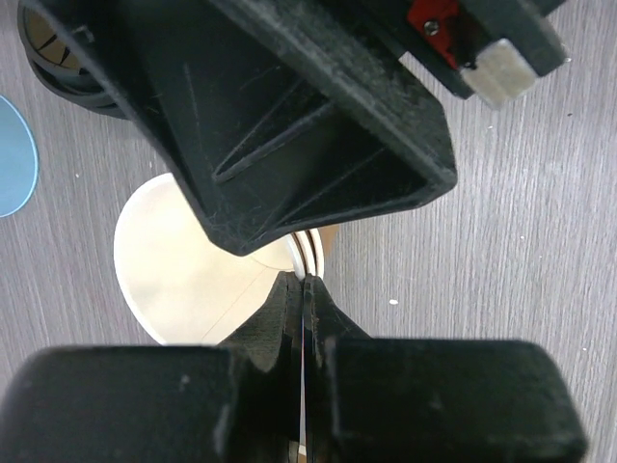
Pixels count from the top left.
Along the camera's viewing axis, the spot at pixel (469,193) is 25.0 cm out.
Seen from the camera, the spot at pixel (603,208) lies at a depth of 24.0 cm.
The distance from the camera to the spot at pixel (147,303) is 17.1 cm.
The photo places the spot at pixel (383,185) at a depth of 7.4 cm.
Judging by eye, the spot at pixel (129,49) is 6.1 cm from the camera.
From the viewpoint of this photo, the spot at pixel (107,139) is 28.1 cm away.
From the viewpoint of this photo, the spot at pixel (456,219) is 25.5 cm away.
